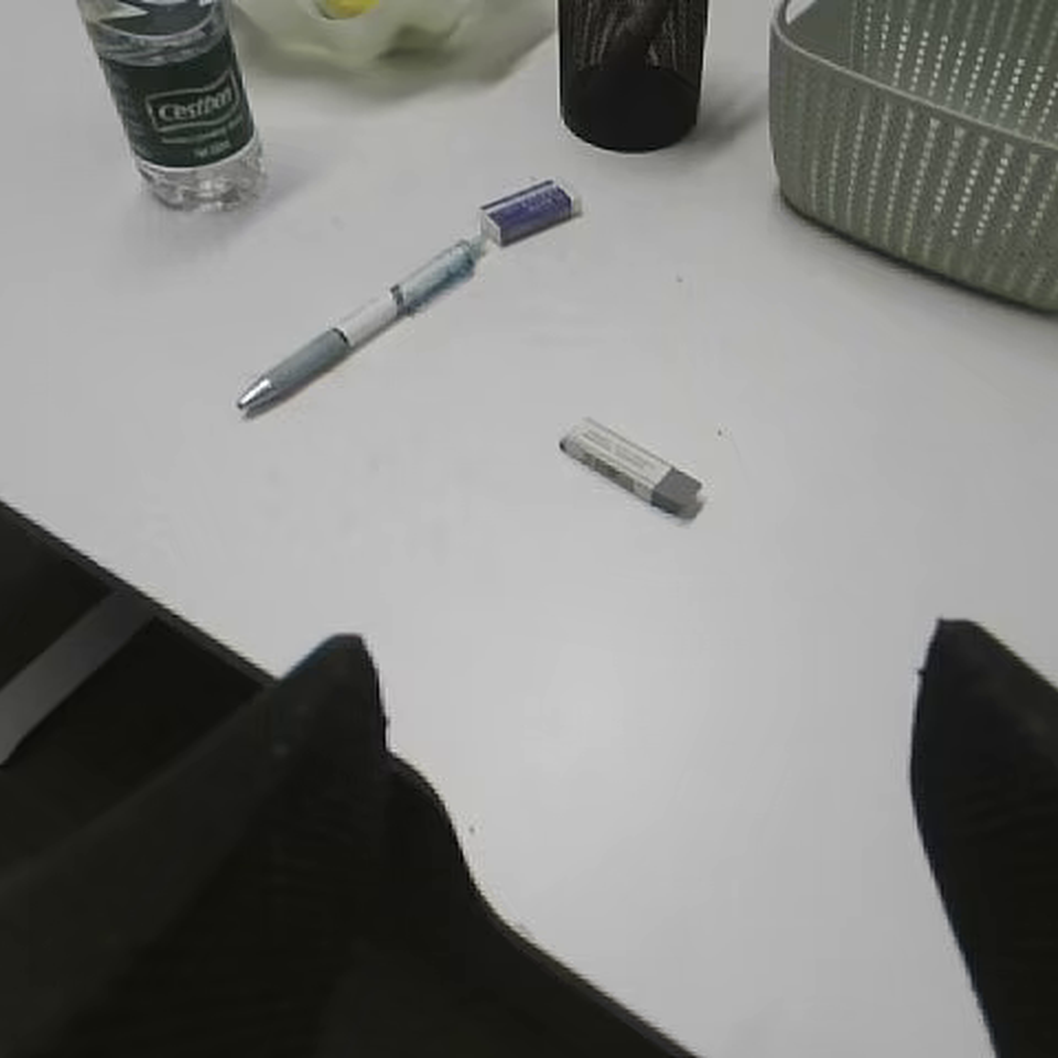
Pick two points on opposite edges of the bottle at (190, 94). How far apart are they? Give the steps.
Real span ≈ 5.5 cm
Endpoints: (119, 112), (241, 82)
Span in the image = √((241 - 119)² + (112 - 82)²) = 126 px
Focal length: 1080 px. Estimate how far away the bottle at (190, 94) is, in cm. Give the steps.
Distance = focal length · real span / span in the image = 1080 · 5.5 / 126 = 47.1 cm
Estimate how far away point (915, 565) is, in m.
0.42
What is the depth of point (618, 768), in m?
0.36
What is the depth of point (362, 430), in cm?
45.2
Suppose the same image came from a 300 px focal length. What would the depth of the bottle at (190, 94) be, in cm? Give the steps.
Distance = focal length · real span / span in the image = 300 · 5.5 / 126 = 13.1 cm
